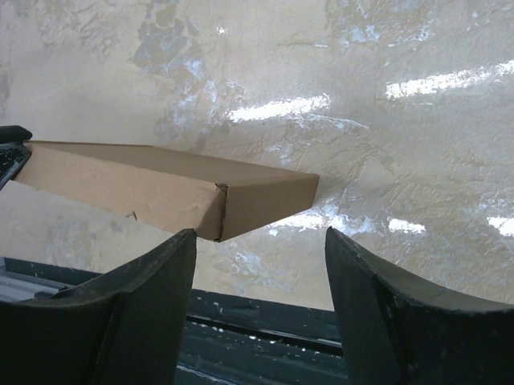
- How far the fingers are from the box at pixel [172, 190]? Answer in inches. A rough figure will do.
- 2 inches
